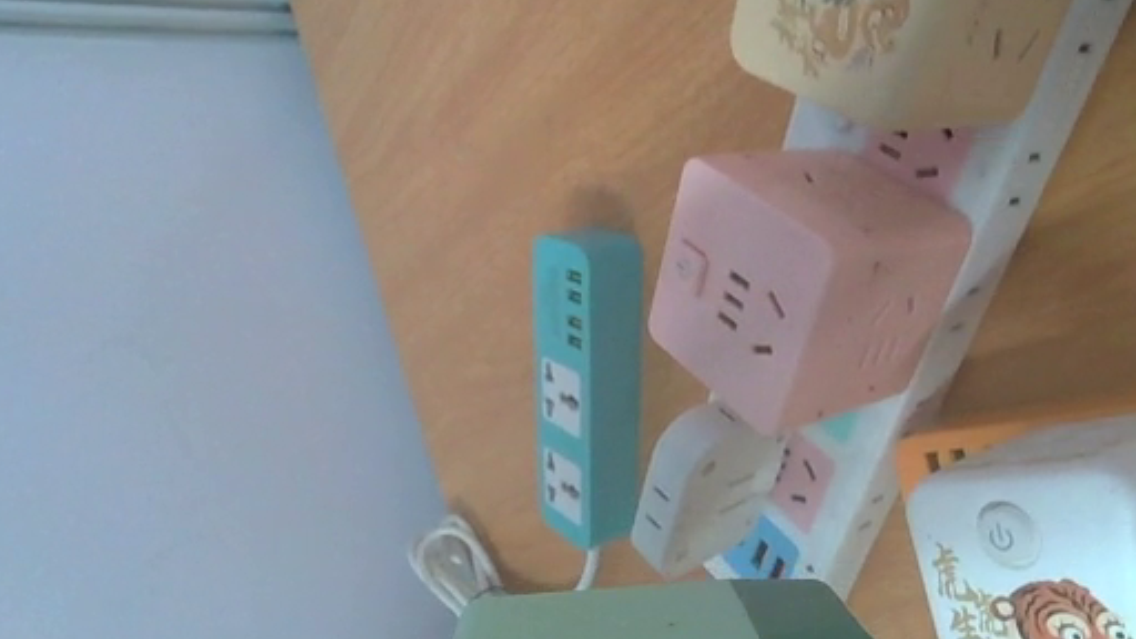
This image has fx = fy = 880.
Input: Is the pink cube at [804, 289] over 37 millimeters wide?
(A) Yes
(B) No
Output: A
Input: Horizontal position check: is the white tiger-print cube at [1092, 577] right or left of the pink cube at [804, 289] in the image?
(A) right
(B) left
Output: A
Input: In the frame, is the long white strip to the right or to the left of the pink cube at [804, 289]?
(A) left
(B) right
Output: B
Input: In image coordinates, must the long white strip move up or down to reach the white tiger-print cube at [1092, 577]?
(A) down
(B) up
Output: A
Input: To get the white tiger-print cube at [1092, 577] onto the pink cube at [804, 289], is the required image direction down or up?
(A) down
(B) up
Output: B
